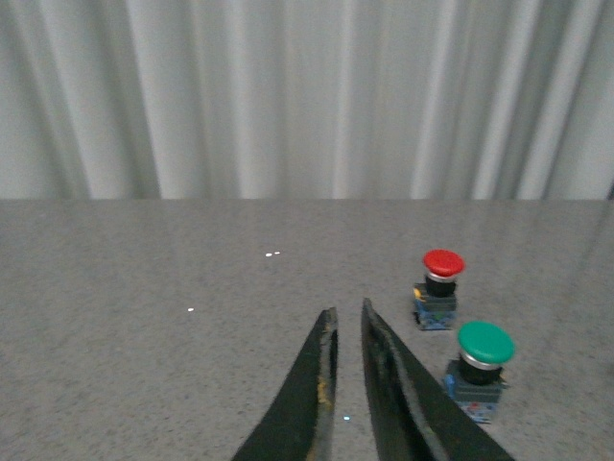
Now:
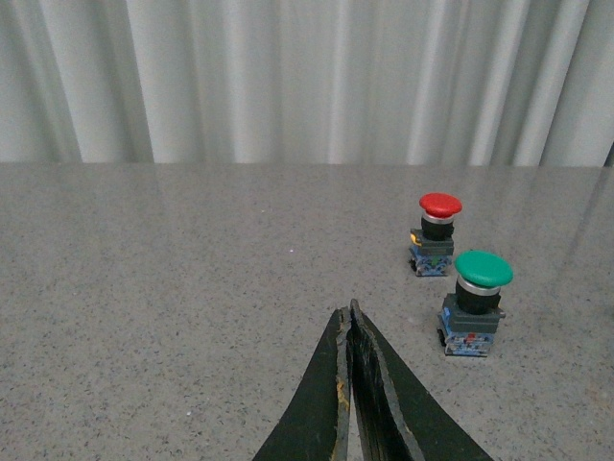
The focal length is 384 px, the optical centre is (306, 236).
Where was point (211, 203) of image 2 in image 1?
[218, 245]
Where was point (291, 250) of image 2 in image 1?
[297, 300]
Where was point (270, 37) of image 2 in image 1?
[275, 79]
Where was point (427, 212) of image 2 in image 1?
[430, 271]
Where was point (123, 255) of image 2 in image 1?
[132, 307]
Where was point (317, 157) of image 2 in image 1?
[321, 193]
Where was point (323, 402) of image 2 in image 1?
on the gripper
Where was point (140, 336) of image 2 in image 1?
[151, 400]
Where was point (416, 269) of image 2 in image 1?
[420, 322]
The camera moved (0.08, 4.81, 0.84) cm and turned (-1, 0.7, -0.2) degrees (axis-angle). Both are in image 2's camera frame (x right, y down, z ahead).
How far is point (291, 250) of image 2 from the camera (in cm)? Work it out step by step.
In image 1: (297, 300)
Lens distortion: small
Without the rotation = (297, 300) rotated by (1, -0.7, 0.2) degrees = (292, 293)
Parallax in y = 293 - 250 = 43 px
Pixels from centre = 293 - 236 = 57 px
Depth = (focal length * move down - pixels from centre * move ahead) / parallax = (384 * 4.81 - 57 * 0.84) / 43 = (1847.04 - 47.88) / 43 = 1799.16 / 43 = 41.8 cm
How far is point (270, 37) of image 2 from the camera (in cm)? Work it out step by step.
In image 1: (275, 79)
Lens distortion: small
Without the rotation = (275, 79) rotated by (1, -0.7, 0.2) degrees = (271, 71)
Parallax in y = 71 - 37 = 34 px
Pixels from centre = 71 - 236 = -165 px
Depth = (focal length * move down - pixels from centre * move ahead) / parallax = (384 * 4.81 - (-165) * 0.84) / 34 = (1847.04 - (-138.6)) / 34 = 1985.64 / 34 = 58.4 cm
